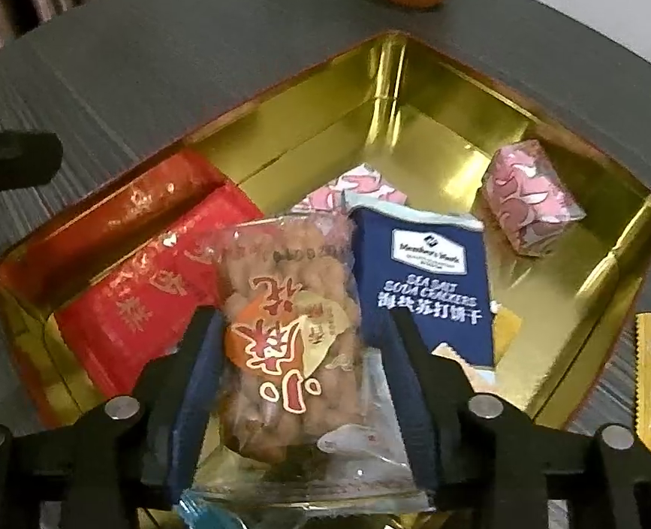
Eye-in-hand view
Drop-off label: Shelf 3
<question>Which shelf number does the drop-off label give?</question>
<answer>Shelf 3</answer>
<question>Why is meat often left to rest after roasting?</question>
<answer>Resting lets the juices settle back through the meat so that it stays moist when cut.</answer>
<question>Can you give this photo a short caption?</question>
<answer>Gripper reaching for packaged snacks</answer>
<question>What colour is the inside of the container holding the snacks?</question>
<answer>The inside of the container is shiny gold.</answer>
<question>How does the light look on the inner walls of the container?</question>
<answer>Bright, shiny reflections</answer>
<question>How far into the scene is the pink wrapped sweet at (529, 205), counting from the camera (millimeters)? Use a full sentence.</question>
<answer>Along the camera's viewing axis, the pink wrapped sweet at (529, 205) is 191 millimetres out.</answer>
